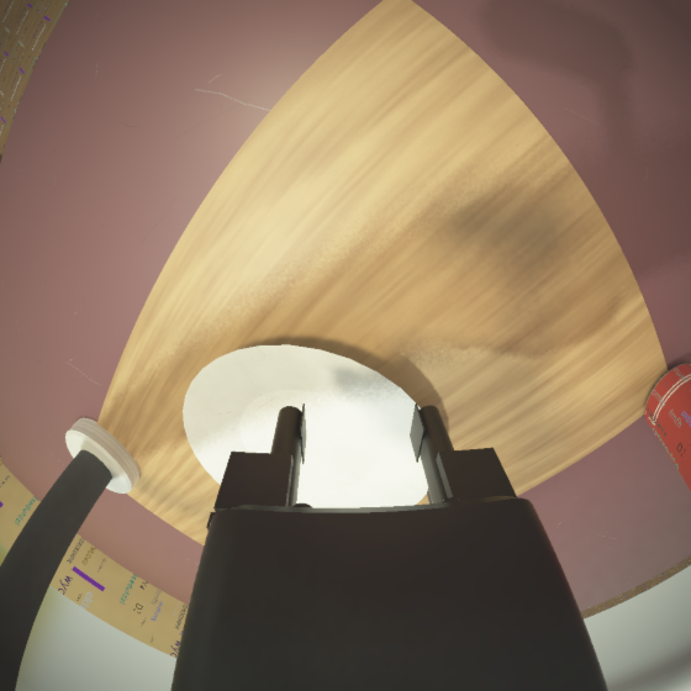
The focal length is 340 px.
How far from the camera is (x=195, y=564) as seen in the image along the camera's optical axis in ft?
1.33

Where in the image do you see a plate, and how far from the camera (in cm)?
(338, 423), 19.9 cm

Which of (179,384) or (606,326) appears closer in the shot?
(606,326)

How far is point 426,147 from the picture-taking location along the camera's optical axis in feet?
0.41

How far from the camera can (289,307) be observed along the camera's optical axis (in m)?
0.17

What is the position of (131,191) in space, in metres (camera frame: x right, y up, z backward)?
(-0.120, 0.086, -0.150)

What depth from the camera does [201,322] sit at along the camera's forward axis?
0.600 feet

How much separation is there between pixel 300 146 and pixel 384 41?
0.06m

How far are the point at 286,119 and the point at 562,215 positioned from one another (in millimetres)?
131

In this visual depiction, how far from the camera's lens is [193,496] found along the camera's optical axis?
0.932ft

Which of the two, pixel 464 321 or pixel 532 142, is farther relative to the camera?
pixel 464 321

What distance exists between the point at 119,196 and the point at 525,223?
21.5 centimetres

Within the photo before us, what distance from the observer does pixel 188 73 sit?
11.6 cm

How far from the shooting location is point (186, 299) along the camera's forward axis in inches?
6.95

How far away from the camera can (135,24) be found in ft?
0.32

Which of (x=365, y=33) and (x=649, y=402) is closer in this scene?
(x=365, y=33)

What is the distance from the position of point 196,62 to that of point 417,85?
10.6 centimetres

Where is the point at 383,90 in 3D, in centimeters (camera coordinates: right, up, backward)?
(1.6, 10.7, -11.4)
